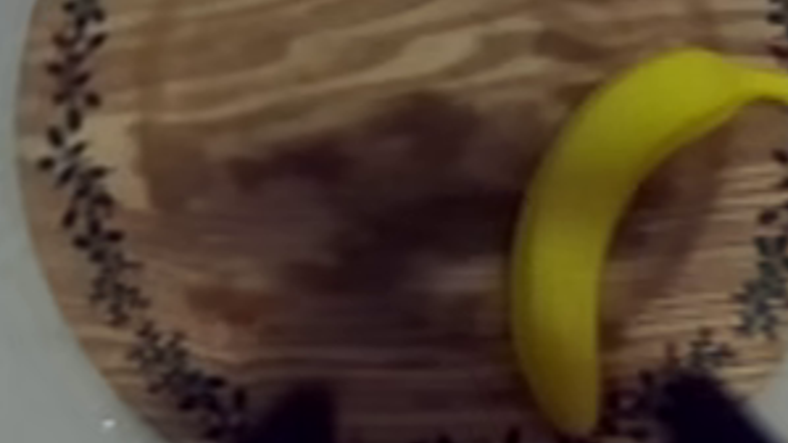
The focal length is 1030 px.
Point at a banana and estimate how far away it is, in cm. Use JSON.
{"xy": [673, 98], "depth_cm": 33.3}
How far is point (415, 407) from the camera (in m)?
0.332
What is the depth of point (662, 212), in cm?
35.6
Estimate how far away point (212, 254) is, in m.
0.338
